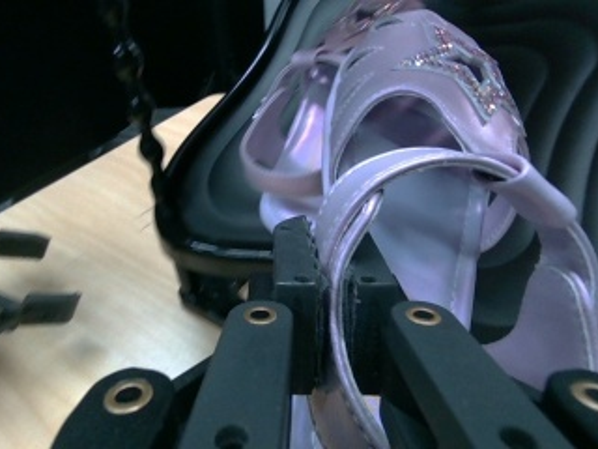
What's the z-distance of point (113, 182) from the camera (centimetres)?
48.8

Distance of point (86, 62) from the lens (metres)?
0.899

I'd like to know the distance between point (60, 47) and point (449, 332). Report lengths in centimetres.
101.8

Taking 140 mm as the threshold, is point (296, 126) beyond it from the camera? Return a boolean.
True

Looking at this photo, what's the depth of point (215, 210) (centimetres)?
28.4

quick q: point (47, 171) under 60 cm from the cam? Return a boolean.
False

